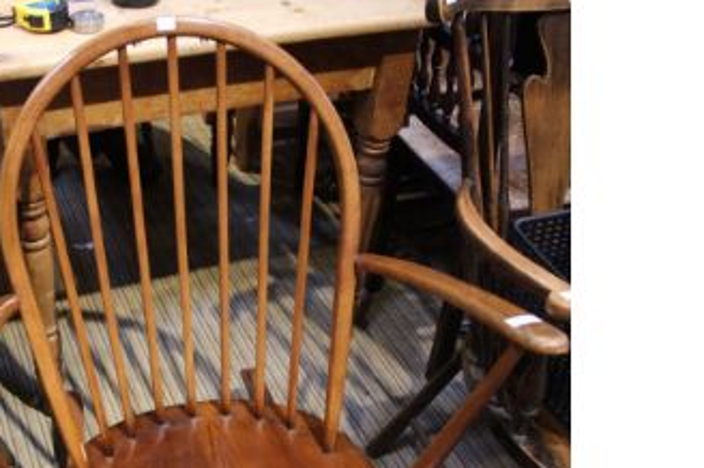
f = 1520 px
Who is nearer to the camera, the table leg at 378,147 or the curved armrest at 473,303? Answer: The curved armrest.
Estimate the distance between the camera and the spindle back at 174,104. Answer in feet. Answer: 6.0 feet.
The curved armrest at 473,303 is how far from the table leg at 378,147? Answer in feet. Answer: 2.5 feet.
